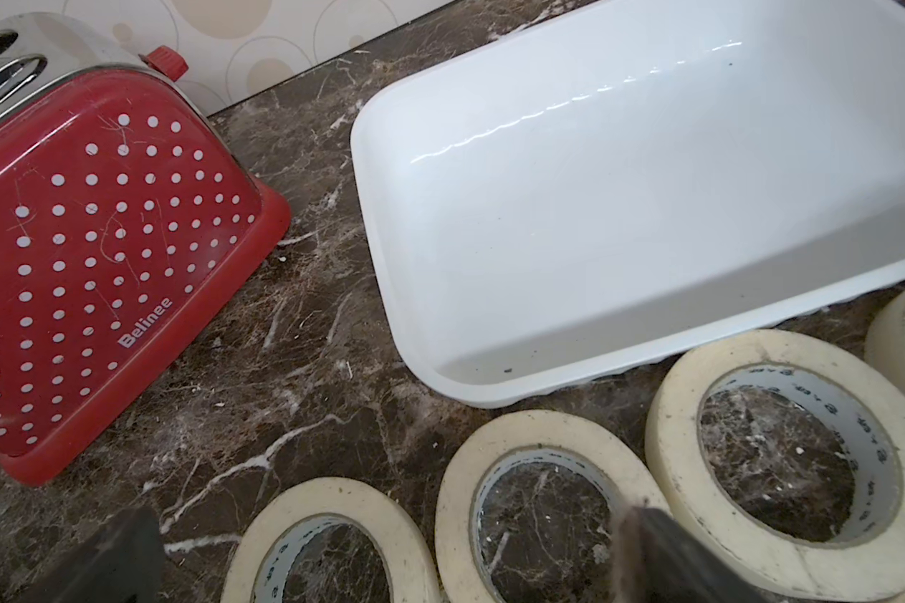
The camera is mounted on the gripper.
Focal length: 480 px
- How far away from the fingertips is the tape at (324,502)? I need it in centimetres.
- 20.0 centimeters in a straight line.
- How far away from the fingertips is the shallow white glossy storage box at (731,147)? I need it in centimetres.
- 38.4 centimeters in a straight line.
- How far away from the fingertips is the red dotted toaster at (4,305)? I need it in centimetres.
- 29.0 centimeters in a straight line.
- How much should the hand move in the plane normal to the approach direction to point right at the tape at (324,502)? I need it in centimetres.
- Shift 3.7 centimeters left and 15.2 centimeters down.
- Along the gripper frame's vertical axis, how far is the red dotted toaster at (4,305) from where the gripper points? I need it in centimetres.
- You'd move 6.0 centimeters down.
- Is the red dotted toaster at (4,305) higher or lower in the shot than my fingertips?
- The red dotted toaster at (4,305) is higher in the shot.
